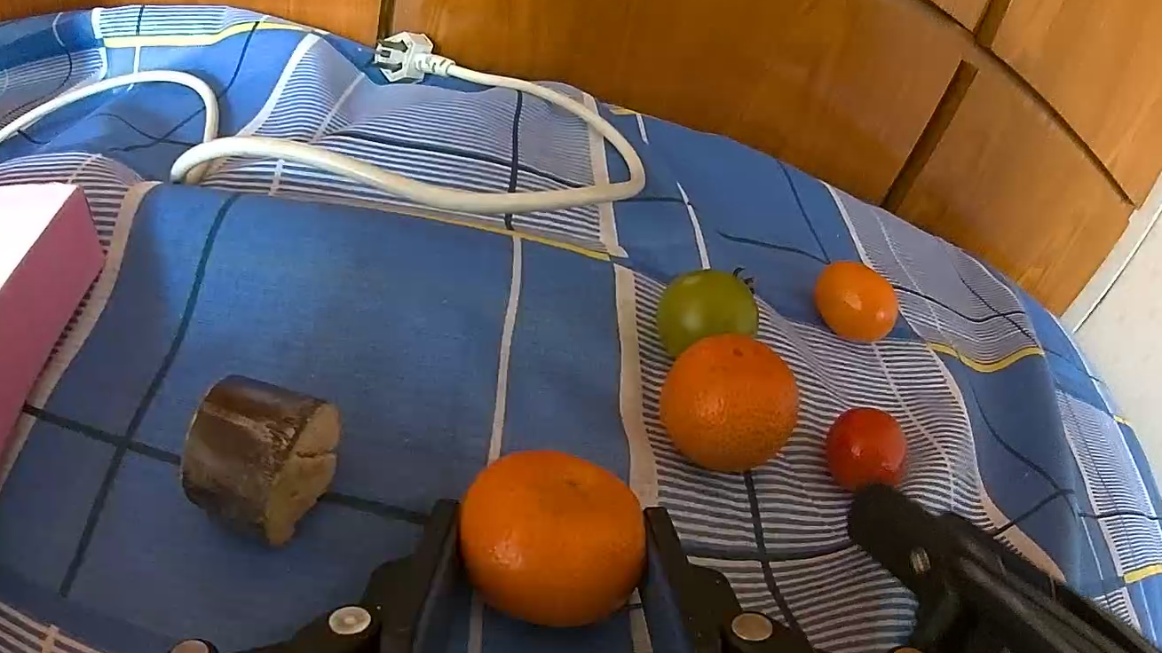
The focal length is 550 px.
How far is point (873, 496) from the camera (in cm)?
12.5
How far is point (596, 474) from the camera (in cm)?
11.2
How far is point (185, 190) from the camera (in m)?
0.144
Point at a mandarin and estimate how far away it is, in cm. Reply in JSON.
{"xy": [551, 536], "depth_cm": 9.8}
